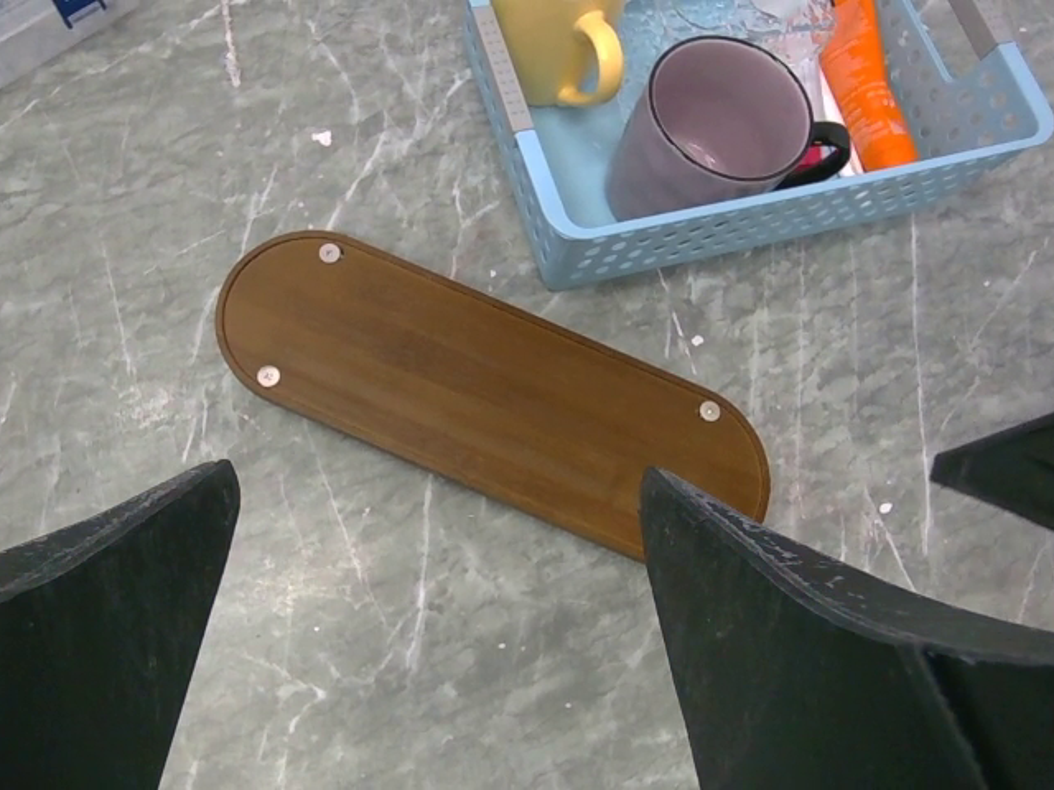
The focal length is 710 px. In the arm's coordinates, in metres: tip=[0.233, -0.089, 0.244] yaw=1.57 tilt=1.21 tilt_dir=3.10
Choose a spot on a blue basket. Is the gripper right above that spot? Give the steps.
Blue basket: at (977, 114)
Going straight down, the gripper lands at: (405, 572)
Error right in the image ≈ 0.325 m
Error up in the image ≈ 0.266 m
Image right, in the arm's axes = (cos(yaw), sin(yaw)) = (cos(1.57), sin(1.57)) = (0.001, 1.000)
Image up, in the arm's axes = (-sin(yaw), cos(yaw)) = (-1.000, 0.001)
Move = error right × image right + error up × image up = 0.325 × (0.001, 1.000) + 0.266 × (-1.000, 0.001) = (-0.266, 0.325) m
Target = tip + move = (0.233, -0.089) + (-0.266, 0.325) = (-0.033, 0.236) m
Distance to move = √((-0.266)² + 0.325²) = 0.420 m
Lined up (within 0.02 m)? 0.420 ≥ 0.02, so no
